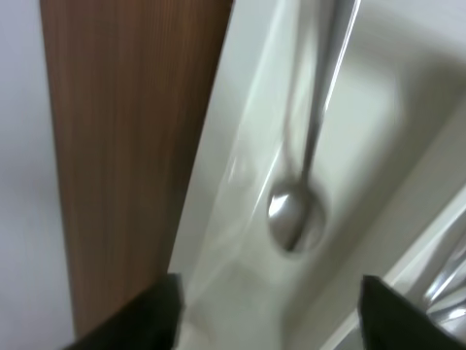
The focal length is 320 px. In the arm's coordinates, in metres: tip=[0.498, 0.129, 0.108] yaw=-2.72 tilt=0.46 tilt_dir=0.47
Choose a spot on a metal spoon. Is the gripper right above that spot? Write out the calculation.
Metal spoon: pixel (296, 215)
Spot straight below the gripper: (352, 158)
Offset right in the picture: about -0.033 m
Offset up in the picture: about -0.050 m
Picture right, in the arm's axes = (cos(yaw), sin(yaw)) = (cos(-2.72), sin(-2.72)) = (-0.912, -0.409)
Picture up, in the arm's axes = (-sin(yaw), cos(yaw)) = (0.409, -0.912)
Move = offset right * picture right + offset up * picture up = -0.033 * (-0.912, -0.409) + (-0.050) * (0.409, -0.912) = (0.010, 0.059) m
Target = tip + move = (0.498, 0.129) + (0.010, 0.059) = (0.508, 0.188) m
Length of the move = sqrt(0.010^2 + 0.059^2) = 0.060 m
Lined up (within 0.02 m)? 0.060 >= 0.02, so no
